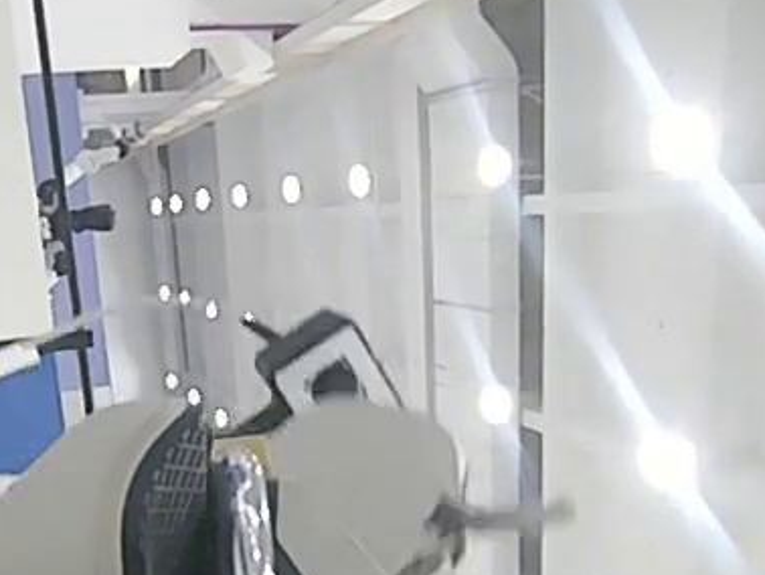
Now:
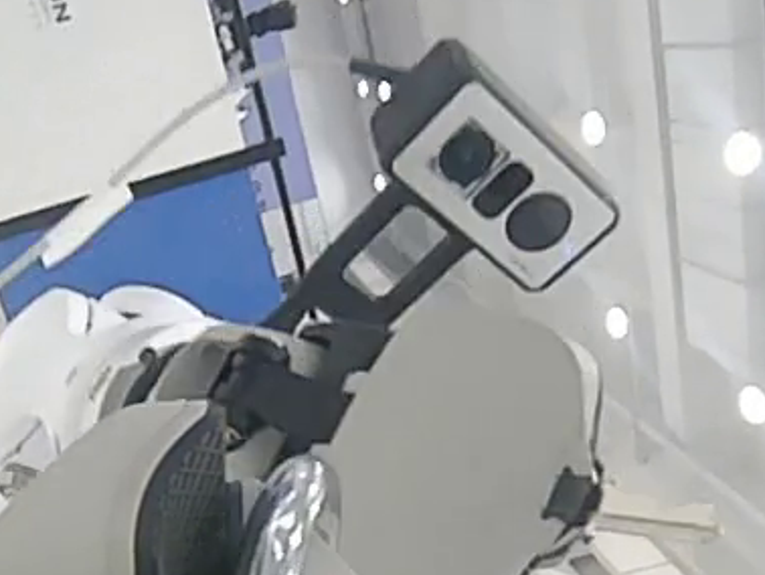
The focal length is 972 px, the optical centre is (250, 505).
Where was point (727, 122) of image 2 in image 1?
[484, 374]
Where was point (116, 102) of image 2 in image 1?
out of view
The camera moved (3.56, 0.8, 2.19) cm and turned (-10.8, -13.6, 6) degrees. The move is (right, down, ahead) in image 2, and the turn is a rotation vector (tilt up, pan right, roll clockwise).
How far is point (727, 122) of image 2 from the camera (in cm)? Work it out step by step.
In image 1: (484, 374)
Lens distortion: too large to triangulate
Depth by eye ≈ 884.6 cm
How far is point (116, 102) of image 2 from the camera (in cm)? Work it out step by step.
In image 1: out of view, so can't triangulate
Depth by eye ≈ 292.2 cm
